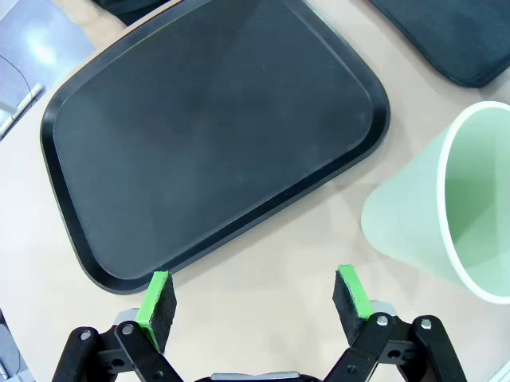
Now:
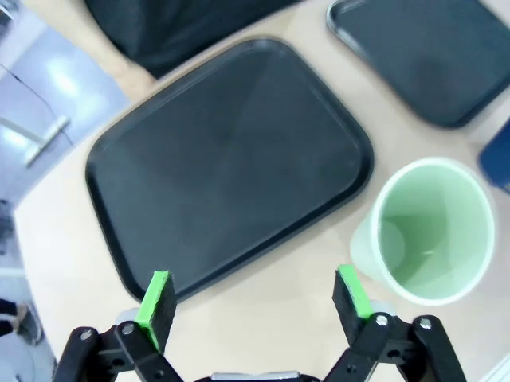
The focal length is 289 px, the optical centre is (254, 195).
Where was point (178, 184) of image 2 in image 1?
[146, 139]
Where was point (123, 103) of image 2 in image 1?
hidden
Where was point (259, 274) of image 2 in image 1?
[248, 251]
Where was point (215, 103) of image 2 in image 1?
[195, 44]
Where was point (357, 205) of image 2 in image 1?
[369, 167]
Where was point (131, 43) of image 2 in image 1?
out of view
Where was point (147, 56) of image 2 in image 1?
[120, 3]
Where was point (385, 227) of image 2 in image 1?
hidden
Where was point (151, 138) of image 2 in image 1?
[117, 86]
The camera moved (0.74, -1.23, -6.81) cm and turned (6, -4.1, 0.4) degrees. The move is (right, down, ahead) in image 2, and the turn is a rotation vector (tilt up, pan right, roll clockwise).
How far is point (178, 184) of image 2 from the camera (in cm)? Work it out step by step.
In image 1: (146, 139)
Lens distortion: too large to triangulate
Depth by eye ≈ 34.8 cm
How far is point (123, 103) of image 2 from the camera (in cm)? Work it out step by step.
In image 1: hidden, so can't triangulate
Depth by eye ≈ 151.7 cm
